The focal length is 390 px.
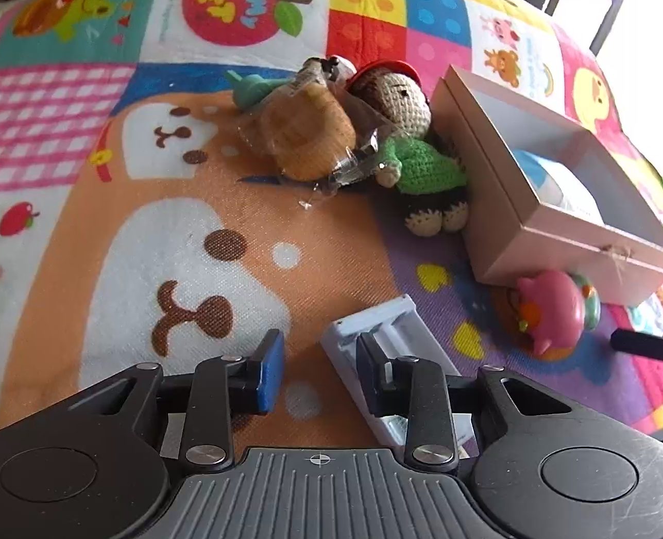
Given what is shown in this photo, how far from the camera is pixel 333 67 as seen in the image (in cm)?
27.6

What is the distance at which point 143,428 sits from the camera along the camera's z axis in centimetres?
7.0

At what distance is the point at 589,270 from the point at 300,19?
37.1cm

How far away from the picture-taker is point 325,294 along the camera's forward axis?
0.194 meters

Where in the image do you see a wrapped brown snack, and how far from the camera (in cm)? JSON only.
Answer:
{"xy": [309, 135], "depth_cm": 22.1}

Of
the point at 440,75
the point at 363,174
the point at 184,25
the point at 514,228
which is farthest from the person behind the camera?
the point at 440,75

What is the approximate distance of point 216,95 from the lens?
0.956 ft

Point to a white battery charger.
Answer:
(386,341)

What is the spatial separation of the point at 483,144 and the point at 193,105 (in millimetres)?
223

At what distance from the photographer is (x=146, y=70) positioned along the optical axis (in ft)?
1.012

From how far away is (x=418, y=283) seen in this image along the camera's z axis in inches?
8.51

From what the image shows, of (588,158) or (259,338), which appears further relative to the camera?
(588,158)

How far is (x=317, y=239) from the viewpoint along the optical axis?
216 millimetres

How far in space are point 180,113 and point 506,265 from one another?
0.257 meters

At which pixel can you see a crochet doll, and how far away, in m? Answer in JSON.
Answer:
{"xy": [413, 135], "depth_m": 0.247}

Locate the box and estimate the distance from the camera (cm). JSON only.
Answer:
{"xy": [487, 177], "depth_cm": 22.9}

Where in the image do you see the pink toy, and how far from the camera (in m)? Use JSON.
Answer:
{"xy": [551, 308], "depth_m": 0.194}

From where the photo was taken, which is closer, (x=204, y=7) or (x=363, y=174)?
(x=363, y=174)

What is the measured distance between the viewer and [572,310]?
0.637 ft

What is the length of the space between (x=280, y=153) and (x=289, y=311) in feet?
0.336

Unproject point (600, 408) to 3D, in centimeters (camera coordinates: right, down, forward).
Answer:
(17.4, 9.2, 19.3)

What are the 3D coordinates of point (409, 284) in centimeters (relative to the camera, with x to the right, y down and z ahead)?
(4.4, 0.9, 21.3)
